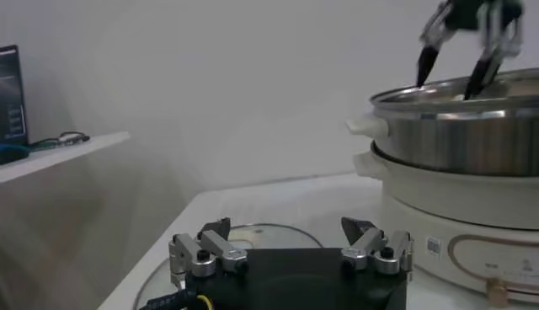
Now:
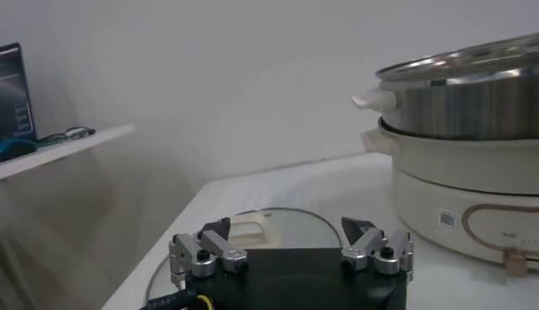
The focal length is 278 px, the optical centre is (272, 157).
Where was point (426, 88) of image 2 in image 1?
[417, 120]
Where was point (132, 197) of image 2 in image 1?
[123, 204]
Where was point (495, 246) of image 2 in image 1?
[479, 276]
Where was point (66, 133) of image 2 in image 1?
[60, 138]
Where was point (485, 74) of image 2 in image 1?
[473, 113]
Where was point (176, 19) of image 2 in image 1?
[177, 31]
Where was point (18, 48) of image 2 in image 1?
[15, 50]
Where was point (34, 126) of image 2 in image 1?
[26, 130]
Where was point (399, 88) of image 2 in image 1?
[391, 117]
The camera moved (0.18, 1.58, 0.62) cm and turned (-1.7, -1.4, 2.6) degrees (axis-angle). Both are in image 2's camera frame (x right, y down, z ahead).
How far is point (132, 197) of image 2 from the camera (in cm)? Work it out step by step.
Same point in image 1: (123, 204)
Lens distortion: small
With the camera's turn undone = (123, 204) rotated by (1.7, 1.4, -2.6) degrees = (134, 201)
Parallax in y = 201 - 197 = 4 px, too small to triangulate
Estimated depth ≈ 84.1 cm
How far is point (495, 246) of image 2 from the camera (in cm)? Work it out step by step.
Same point in image 1: (479, 276)
Lens distortion: small
With the camera's turn undone = (479, 276) rotated by (1.7, 1.4, -2.6) degrees = (492, 259)
Parallax in y = 259 - 246 = 13 px
Pixels from centre = 259 - 157 = 102 px
Depth = (focal length * move down - pixels from centre * move ahead) / parallax = (278 * 1.58 - 102 * 0.62) / 13 = (439.24 - 63.24) / 13 = 376 / 13 = 28.9 cm
